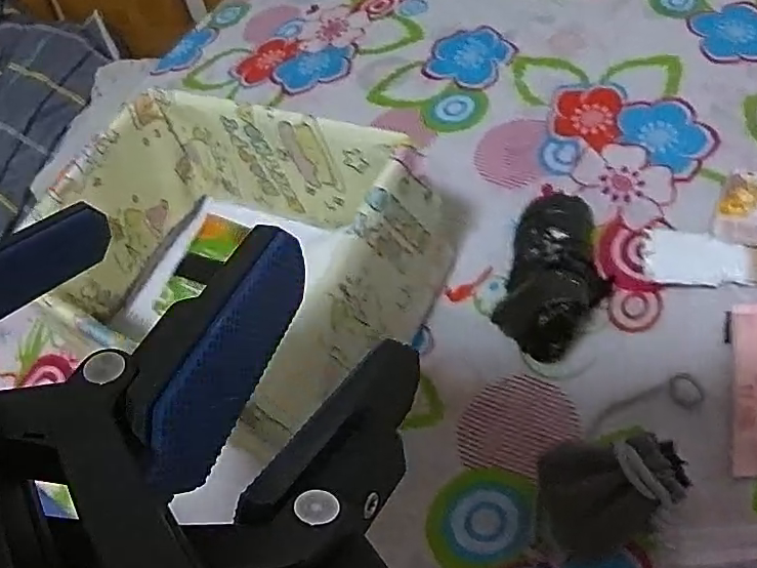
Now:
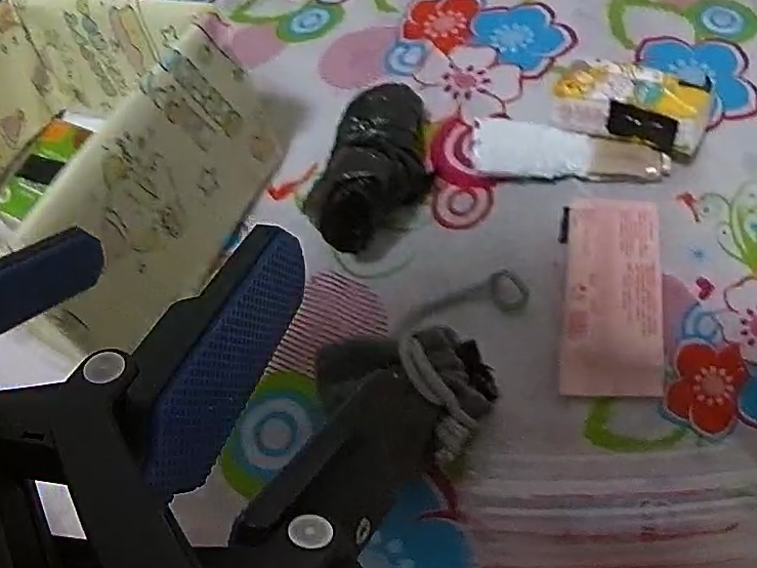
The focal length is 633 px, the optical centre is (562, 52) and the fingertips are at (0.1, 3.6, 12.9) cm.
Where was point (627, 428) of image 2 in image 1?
out of view
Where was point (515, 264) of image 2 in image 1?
[689, 365]
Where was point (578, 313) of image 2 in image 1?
[747, 408]
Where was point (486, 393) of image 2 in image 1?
[683, 482]
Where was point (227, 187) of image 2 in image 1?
[417, 298]
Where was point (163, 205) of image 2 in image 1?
[371, 330]
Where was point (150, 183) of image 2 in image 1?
[362, 313]
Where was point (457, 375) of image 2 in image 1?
[667, 474]
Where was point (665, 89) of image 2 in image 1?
out of view
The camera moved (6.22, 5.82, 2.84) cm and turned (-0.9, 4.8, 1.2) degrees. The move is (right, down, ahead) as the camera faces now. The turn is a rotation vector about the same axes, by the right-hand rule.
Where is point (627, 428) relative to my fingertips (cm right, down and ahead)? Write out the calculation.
Same point in image 1: out of view, so can't triangulate
Estimated depth ≈ 20.0 cm
Right of the camera ≈ 2.3 cm
Down from the camera ≈ 13.7 cm
Offset = (right, down, depth) − fingertips = (2.3, 13.7, 20.0) − (0.1, 3.6, 12.9) = (2.2, 10.1, 7.1) cm
Would closing now pinch that exact spot? no
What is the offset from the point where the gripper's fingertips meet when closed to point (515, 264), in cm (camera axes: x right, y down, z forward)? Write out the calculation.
Same point in image 1: (689, 365)
Lens distortion: too large to triangulate
Estimated depth ≈ 26.3 cm
Right of the camera ≈ -2.0 cm
Down from the camera ≈ 9.1 cm
Offset = (right, down, depth) − fingertips = (-2.0, 9.1, 26.3) − (0.1, 3.6, 12.9) = (-2.1, 5.5, 13.4) cm
Would closing now pinch that exact spot? no
